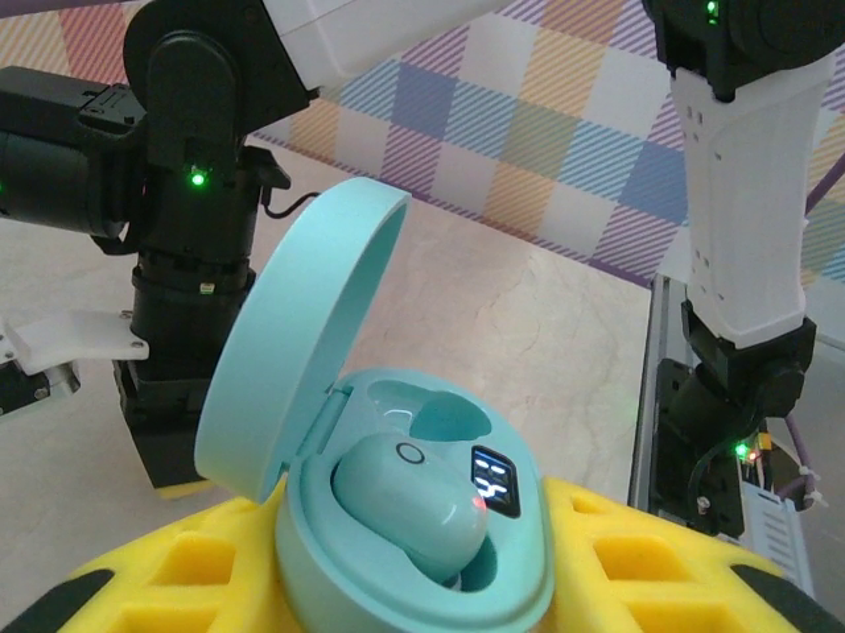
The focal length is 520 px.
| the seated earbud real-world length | 0.02 m |
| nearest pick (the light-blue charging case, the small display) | the light-blue charging case |
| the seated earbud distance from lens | 0.06 m |
